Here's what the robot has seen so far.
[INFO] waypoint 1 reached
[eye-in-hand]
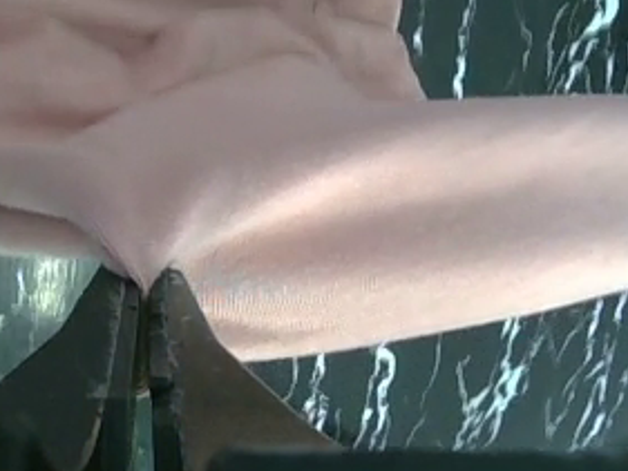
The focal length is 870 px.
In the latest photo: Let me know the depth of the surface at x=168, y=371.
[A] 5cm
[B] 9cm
[B] 9cm
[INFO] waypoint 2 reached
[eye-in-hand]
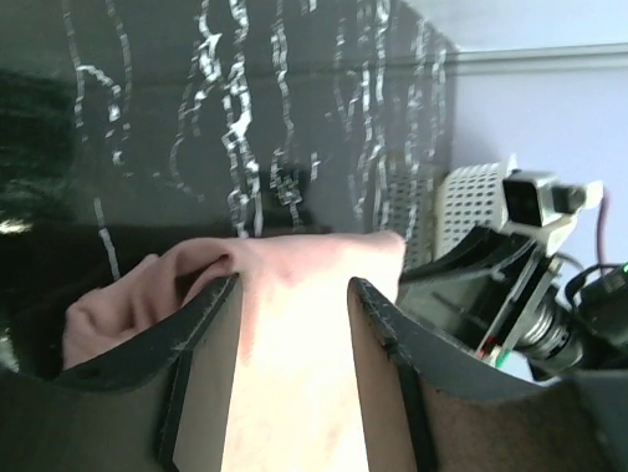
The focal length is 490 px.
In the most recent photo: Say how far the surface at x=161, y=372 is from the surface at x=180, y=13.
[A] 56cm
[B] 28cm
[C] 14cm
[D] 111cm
[C] 14cm
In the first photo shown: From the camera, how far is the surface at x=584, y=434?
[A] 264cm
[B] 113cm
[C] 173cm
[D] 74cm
[D] 74cm
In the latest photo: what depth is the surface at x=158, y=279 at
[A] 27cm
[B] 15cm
[B] 15cm
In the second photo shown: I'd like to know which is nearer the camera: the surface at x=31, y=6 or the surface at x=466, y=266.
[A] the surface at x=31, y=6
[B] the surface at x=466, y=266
[A] the surface at x=31, y=6
